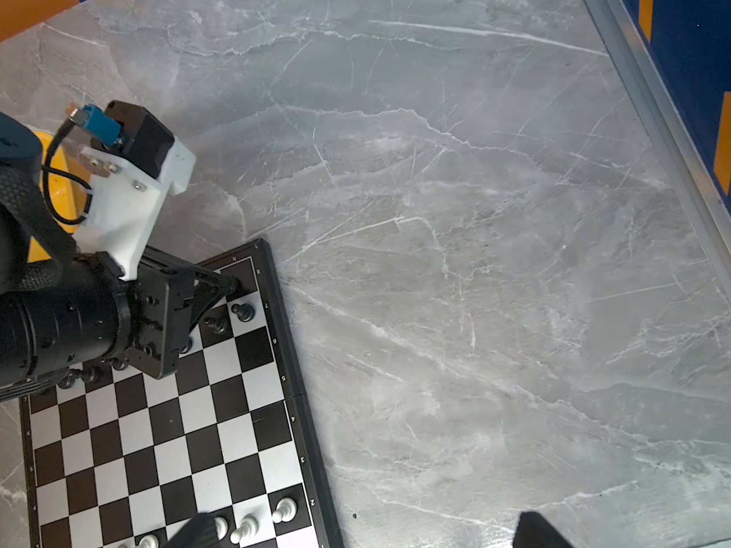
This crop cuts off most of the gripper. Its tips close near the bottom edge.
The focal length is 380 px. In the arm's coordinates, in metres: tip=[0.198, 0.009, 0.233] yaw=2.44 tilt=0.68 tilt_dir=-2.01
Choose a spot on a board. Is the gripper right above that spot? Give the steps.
Board: pixel (144, 451)
Going straight down, the gripper lands at: (416, 435)
Gap right in the image ≈ -0.240 m
Gap up in the image ≈ -0.016 m
Image right, in the arm's axes = (cos(yaw), sin(yaw)) = (cos(2.44), sin(2.44)) = (-0.764, 0.645)
Image up, in the arm's axes = (-sin(yaw), cos(yaw)) = (-0.645, -0.764)
Move = gap right · image right + gap up · image up = -0.240 · (-0.764, 0.645) + (-0.016) · (-0.645, -0.764) = (0.194, -0.143) m
Goal = tip + move = (0.198, 0.009) + (0.194, -0.143) = (0.392, -0.134) m
Distance to move = √(0.194² + (-0.143)²) = 0.241 m
Lined up (within 0.02 m)? 0.241 ≥ 0.02, so no
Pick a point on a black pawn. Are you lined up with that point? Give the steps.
Black pawn: pixel (215, 323)
Going straight down, the gripper lands at: (416, 435)
Gap right in the image ≈ -0.172 m
Gap up in the image ≈ 0.089 m
Image right, in the arm's axes = (cos(yaw), sin(yaw)) = (cos(2.44), sin(2.44)) = (-0.764, 0.645)
Image up, in the arm's axes = (-sin(yaw), cos(yaw)) = (-0.645, -0.764)
Move = gap right · image right + gap up · image up = -0.172 · (-0.764, 0.645) + 0.089 · (-0.645, -0.764) = (0.074, -0.179) m
Goal = tip + move = (0.198, 0.009) + (0.074, -0.179) = (0.272, -0.170) m
Distance to move = √(0.074² + (-0.179)²) = 0.194 m
Lined up (within 0.02 m)? 0.194 ≥ 0.02, so no
